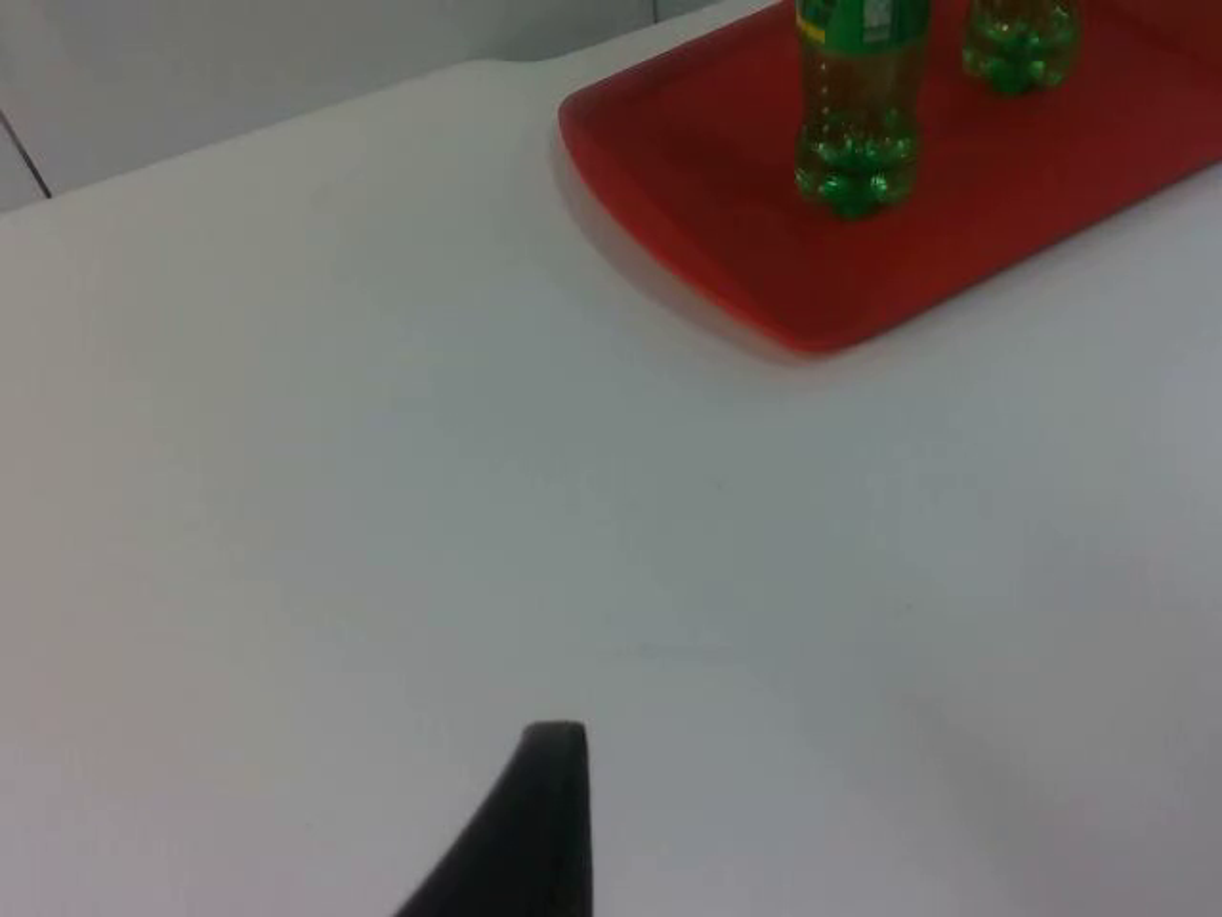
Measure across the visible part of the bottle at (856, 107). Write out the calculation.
Real size ≈ 5.3 cm
Endpoints: (805, 107), (916, 109)
Size in the image = sqrt((916 - 805)^2 + (109 - 107)^2) = 111 px
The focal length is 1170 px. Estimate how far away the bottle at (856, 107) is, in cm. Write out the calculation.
Depth = focal length * real size / size in the image = 1170 * 5.3 / 111 = 55.9 cm
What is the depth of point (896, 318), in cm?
55.1
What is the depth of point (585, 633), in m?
0.466
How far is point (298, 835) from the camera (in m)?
0.426
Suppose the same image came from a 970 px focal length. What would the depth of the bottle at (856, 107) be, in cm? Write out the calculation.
Depth = focal length * real size / size in the image = 970 * 5.3 / 111 = 46.3 cm
